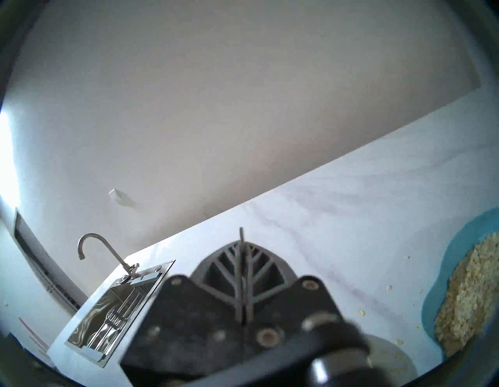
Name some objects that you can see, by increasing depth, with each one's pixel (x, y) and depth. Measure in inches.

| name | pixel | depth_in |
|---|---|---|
| stainless steel sink | [96, 338] | 20.7 |
| metal faucet | [131, 270] | 31.3 |

